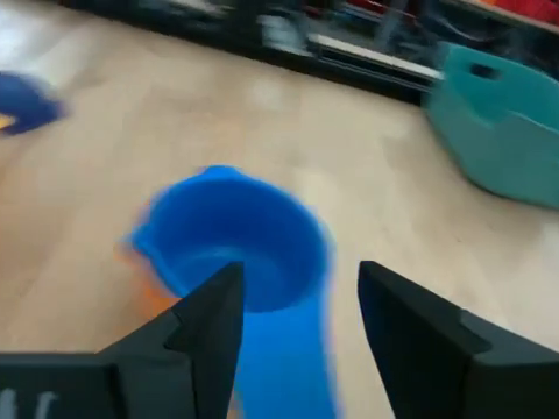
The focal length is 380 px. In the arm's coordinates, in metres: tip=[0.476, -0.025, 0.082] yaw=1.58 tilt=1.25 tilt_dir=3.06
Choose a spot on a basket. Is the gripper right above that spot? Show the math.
Basket: at (535, 146)
Where the gripper would land: (270, 338)
Error right in the picture ≈ 0.231 m
Error up in the picture ≈ 0.207 m
Picture right, in the arm's axes = (cos(yaw), sin(yaw)) = (cos(1.58), sin(1.58)) = (-0.009, 1.000)
Picture up, in the arm's axes = (-sin(yaw), cos(yaw)) = (-1.000, -0.009)
Move = error right × picture right + error up × picture up = 0.231 × (-0.009, 1.000) + 0.207 × (-1.000, -0.009) = (-0.209, 0.229) m
New position = tip + move = (0.476, -0.025) + (-0.209, 0.229) = (0.267, 0.204) m
Length of the move = √((-0.209)² + 0.229²) = 0.310 m
Lined up (within 0.02 m)? 0.310 ≥ 0.02, so no
